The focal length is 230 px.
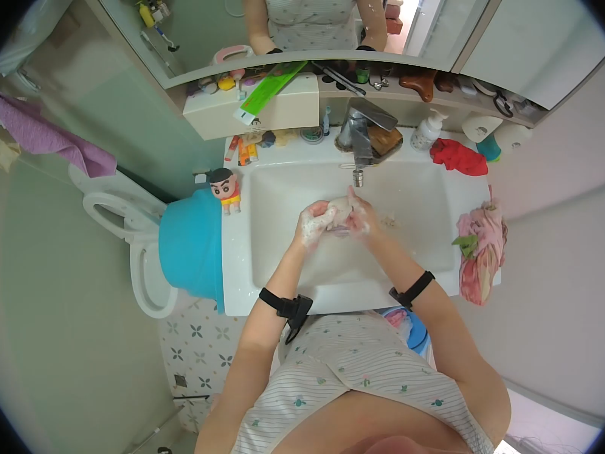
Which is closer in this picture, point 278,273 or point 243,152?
point 278,273

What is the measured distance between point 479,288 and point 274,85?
2.024 feet

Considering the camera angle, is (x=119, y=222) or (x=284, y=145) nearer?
(x=284, y=145)

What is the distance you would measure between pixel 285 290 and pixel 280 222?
214mm

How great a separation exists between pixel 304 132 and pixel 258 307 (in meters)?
0.45

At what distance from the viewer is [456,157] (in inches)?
21.06

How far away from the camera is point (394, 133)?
52.2cm

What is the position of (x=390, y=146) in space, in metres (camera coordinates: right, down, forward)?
(0.222, -0.207, 0.540)

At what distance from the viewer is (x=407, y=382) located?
20.9 cm

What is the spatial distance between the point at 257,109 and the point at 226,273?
0.40m

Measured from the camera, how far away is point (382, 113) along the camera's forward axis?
1.372 ft

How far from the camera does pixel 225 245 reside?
567mm

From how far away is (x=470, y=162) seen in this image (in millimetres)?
528

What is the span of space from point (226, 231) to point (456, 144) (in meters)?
0.68

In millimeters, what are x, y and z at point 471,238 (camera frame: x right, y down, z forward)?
(436, 28, 487)

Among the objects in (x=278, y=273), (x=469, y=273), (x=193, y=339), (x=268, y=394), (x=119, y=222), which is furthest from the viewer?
(x=193, y=339)

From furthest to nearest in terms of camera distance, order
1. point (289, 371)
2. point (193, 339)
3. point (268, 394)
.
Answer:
1. point (193, 339)
2. point (289, 371)
3. point (268, 394)

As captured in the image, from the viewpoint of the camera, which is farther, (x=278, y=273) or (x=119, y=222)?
(x=119, y=222)

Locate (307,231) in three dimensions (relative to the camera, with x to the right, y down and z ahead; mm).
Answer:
(9, 8, 432)

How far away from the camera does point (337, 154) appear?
0.60m

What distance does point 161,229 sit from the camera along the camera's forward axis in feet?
2.22

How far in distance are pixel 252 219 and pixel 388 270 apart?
345 millimetres

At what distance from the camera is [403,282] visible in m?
0.41
